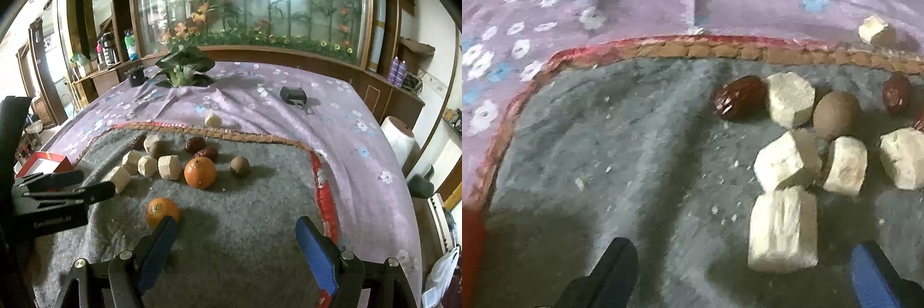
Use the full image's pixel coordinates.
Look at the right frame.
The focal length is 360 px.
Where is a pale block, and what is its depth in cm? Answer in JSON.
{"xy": [783, 230], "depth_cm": 13.0}
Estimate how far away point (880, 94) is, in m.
0.204
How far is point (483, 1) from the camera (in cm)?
28.0
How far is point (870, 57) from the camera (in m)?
0.220
